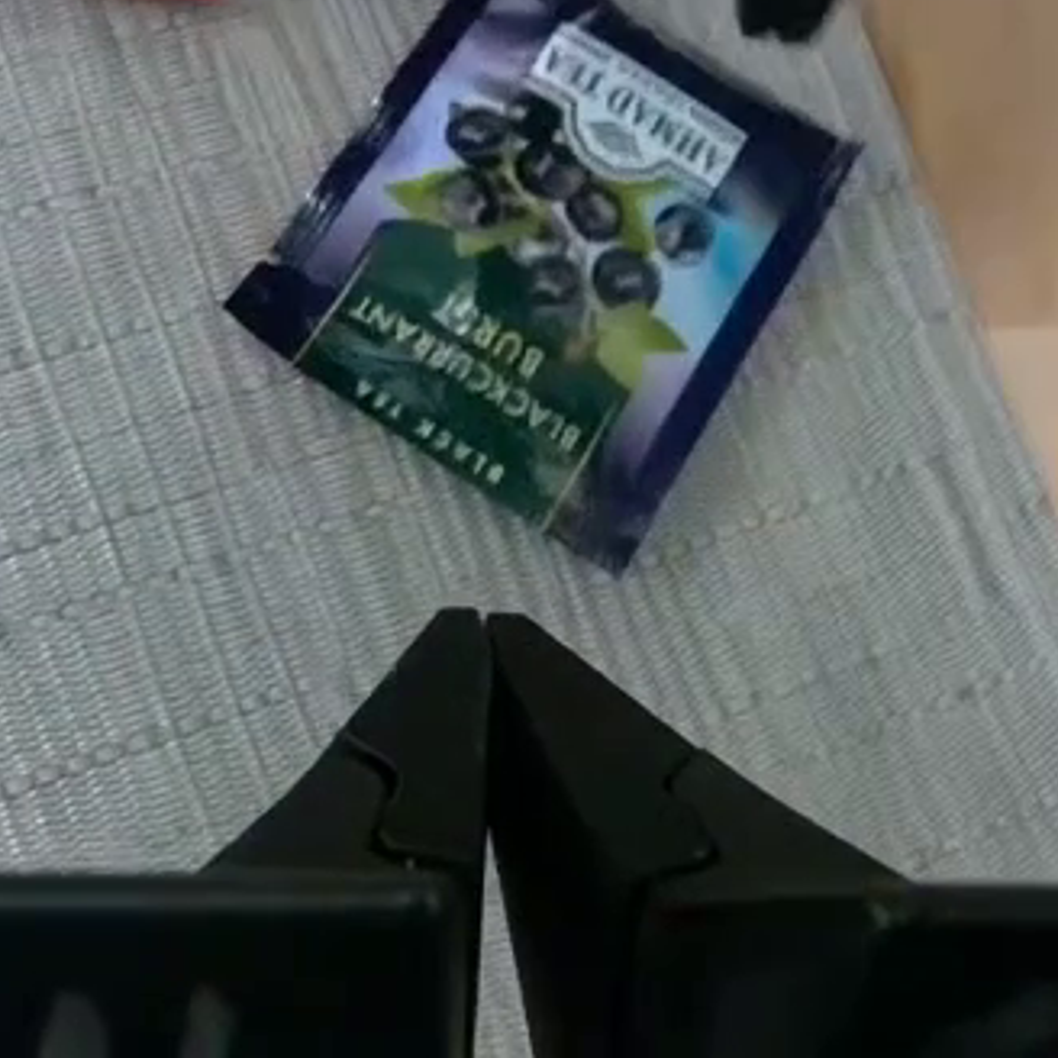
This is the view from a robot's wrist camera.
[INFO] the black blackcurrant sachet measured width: 2.5 inches.
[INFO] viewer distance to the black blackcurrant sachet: 5.9 inches.
